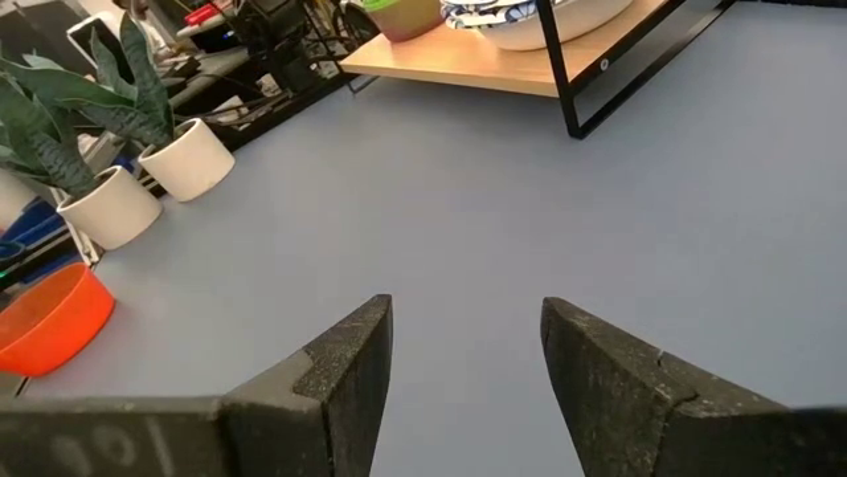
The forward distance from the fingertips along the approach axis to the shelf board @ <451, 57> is 36 centimetres.
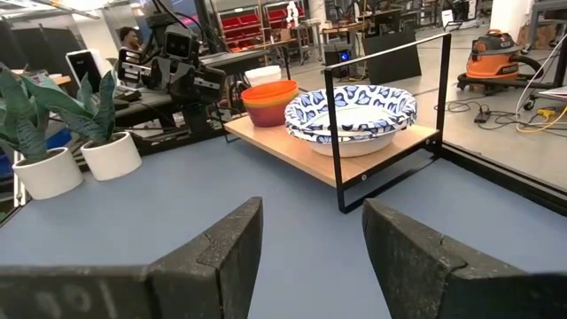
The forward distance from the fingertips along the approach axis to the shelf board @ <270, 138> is 41 centimetres.
